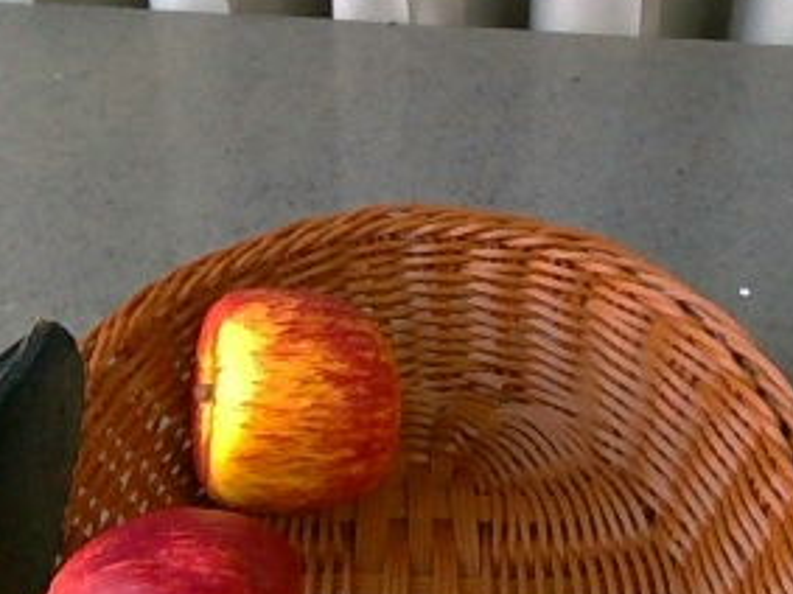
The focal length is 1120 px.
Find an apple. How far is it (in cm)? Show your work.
Position in the image: (295, 374)
Endpoints: (298, 292), (298, 511)
Size in the image = 511 - 292 = 219 px
True size ≈ 6.3 cm
Distance from the camera = focal length · true size / size in the image = 1120 · 6.3 / 219 = 32.2 cm
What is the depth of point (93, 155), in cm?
56.7
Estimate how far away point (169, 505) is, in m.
0.347
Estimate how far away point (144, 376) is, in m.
0.356
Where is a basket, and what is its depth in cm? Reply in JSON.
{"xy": [606, 578], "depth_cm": 33.1}
